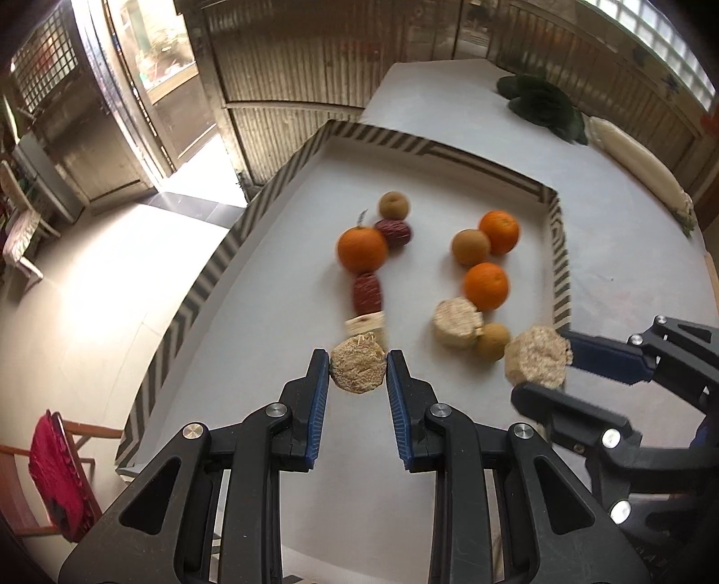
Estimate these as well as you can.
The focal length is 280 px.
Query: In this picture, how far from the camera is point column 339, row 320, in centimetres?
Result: 17.4 centimetres
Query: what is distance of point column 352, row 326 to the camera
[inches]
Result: 5.7 inches
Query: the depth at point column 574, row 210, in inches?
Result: 9.0 inches
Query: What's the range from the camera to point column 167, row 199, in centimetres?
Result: 134.6 centimetres
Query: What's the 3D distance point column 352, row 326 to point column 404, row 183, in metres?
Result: 0.148 metres
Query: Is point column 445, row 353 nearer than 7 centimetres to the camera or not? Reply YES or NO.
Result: NO
